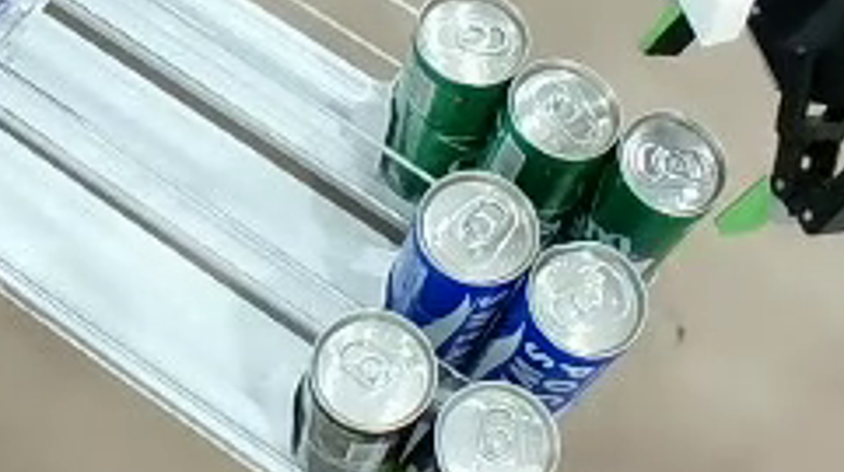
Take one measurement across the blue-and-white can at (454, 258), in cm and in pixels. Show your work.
True span ≈ 4.7 cm
Edges: (411, 232), (510, 292)
Apparent span = √((510 - 411)² + (292 - 232)²) = 116 px
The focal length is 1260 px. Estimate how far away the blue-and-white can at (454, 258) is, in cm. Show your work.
Depth = focal length × true span / apparent span = 1260 × 4.7 / 116 = 51.1 cm
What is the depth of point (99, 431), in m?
0.60
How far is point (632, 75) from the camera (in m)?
0.72
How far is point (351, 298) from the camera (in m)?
0.64
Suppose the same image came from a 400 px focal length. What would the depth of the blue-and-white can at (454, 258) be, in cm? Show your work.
Depth = focal length × true span / apparent span = 400 × 4.7 / 116 = 16.2 cm
